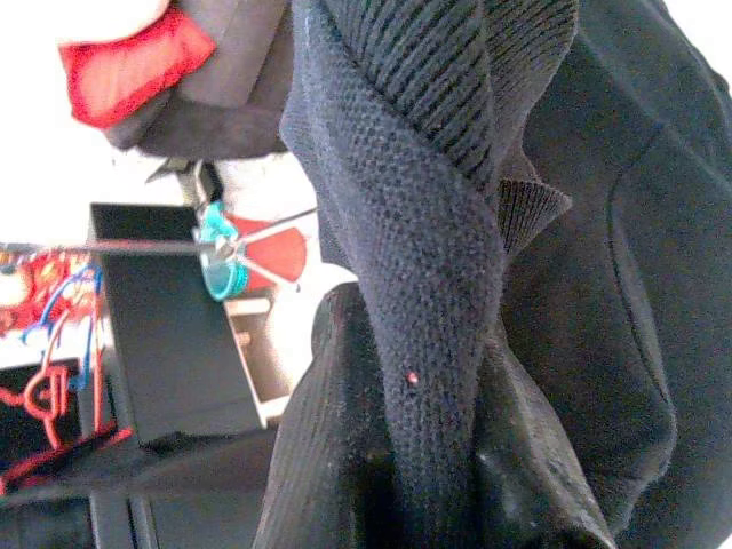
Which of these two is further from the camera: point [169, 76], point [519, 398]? point [169, 76]
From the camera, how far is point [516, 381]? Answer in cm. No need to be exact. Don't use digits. six centimetres
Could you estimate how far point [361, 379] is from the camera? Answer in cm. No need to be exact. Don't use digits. six centimetres
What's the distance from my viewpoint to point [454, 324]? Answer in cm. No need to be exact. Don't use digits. five centimetres
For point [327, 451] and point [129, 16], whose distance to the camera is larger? point [129, 16]
